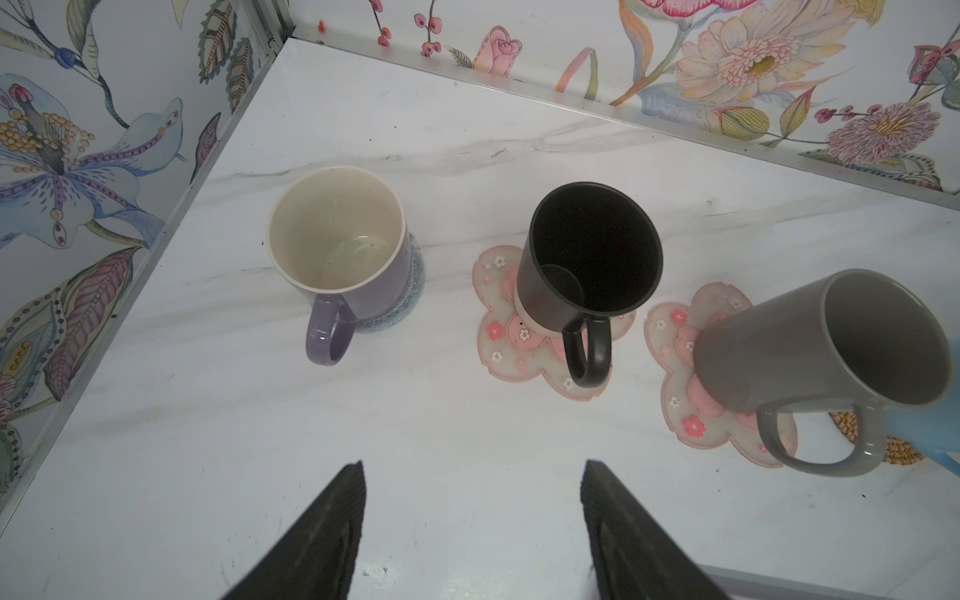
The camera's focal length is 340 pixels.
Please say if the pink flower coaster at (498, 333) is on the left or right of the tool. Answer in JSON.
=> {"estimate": "right"}
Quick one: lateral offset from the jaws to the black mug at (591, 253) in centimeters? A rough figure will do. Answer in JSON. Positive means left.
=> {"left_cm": -9}
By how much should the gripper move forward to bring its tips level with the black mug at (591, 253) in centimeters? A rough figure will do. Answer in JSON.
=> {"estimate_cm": 19}
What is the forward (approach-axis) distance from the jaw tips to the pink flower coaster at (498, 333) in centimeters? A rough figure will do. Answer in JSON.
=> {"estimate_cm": 19}
